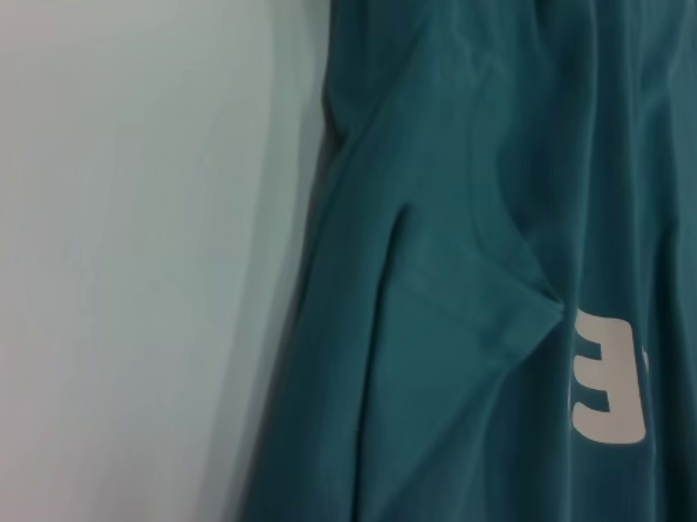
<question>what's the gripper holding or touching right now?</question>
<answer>no gripper is visible in this shot, so i can't see it holding or touching anything.</answer>
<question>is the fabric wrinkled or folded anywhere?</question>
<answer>yes, it has several folds</answer>
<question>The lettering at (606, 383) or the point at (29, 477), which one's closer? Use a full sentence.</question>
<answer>Looking at the point at (29, 477) and the lettering at (606, 383), the camera sits closer to the point at (29, 477).</answer>
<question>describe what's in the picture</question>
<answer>a folded, rumpled teal piece of cloth with a pale printed character on it lies next to a plain whitish surface.</answer>
